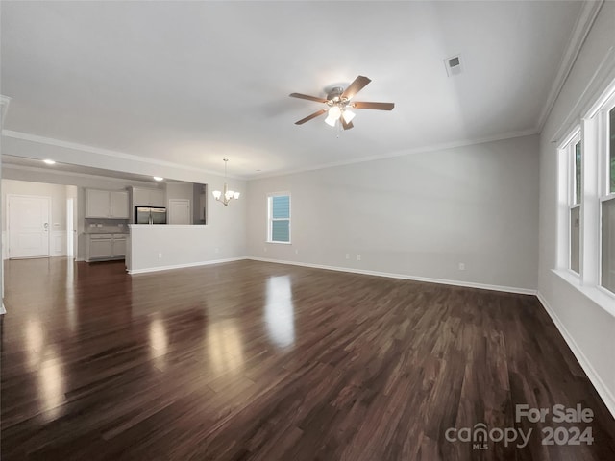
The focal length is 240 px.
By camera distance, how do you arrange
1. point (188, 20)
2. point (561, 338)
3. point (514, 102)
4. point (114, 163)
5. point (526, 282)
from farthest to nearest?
point (114, 163)
point (526, 282)
point (514, 102)
point (561, 338)
point (188, 20)

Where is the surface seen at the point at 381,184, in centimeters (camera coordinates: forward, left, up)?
(554, -167, 104)

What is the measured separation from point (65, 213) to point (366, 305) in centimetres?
1088

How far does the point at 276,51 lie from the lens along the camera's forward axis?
2.19m

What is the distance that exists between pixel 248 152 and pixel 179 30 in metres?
3.29

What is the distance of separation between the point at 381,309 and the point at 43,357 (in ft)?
11.5

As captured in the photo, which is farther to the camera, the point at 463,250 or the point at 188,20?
the point at 463,250

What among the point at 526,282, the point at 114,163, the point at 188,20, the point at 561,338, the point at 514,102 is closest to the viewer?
the point at 188,20

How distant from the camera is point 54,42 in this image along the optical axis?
2.09 m

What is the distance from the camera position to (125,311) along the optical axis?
10.6 feet

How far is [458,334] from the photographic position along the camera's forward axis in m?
2.56

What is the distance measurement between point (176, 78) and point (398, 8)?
7.29 ft

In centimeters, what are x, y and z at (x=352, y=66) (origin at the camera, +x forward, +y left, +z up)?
(240, -44, 161)

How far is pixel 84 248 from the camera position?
763cm

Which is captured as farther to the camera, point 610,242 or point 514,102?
point 514,102

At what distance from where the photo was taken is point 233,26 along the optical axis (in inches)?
75.8

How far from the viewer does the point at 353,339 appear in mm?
2469

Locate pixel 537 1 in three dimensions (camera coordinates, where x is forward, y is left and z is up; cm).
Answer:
(170, -161, 160)

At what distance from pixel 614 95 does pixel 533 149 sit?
8.81ft

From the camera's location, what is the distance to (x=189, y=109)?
3.28 meters

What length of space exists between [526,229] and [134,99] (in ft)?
19.9

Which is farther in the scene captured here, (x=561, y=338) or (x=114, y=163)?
(x=114, y=163)

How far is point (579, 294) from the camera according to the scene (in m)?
2.08
